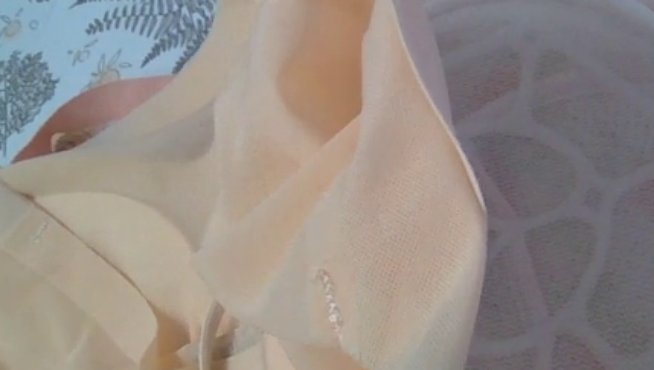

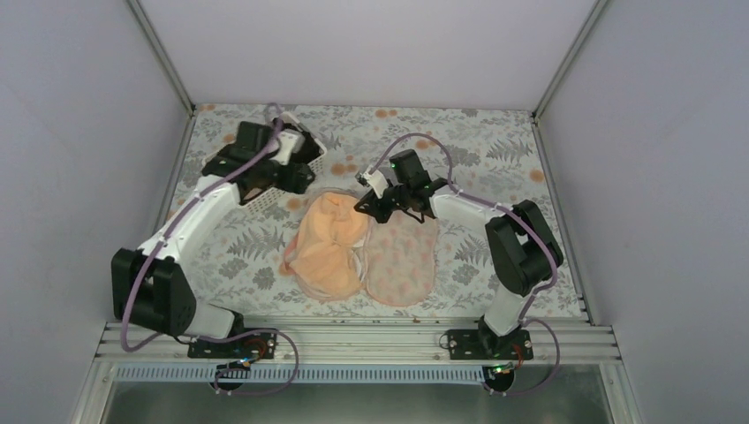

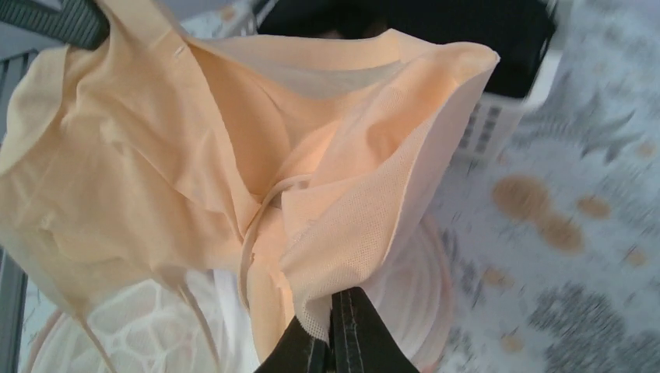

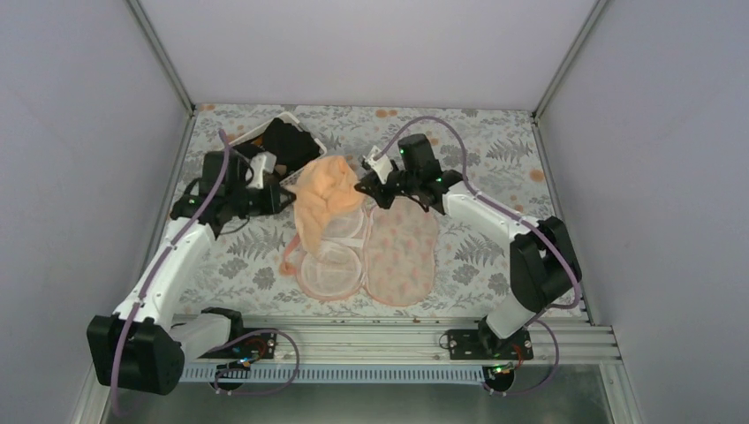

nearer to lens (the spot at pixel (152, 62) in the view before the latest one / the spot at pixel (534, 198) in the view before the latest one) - The spot at pixel (152, 62) in the view before the latest one
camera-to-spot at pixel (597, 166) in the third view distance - 29.1 centimetres
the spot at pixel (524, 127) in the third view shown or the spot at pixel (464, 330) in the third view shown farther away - The spot at pixel (524, 127) in the third view shown
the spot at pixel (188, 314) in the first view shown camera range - 20.0 centimetres
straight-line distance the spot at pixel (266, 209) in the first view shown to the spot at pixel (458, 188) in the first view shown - 3.4 centimetres
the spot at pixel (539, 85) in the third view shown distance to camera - 23.7 centimetres
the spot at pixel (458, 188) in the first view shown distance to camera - 9.7 centimetres
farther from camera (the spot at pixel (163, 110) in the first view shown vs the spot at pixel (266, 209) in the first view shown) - The spot at pixel (163, 110) in the first view shown
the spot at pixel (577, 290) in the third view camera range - 24.3 centimetres
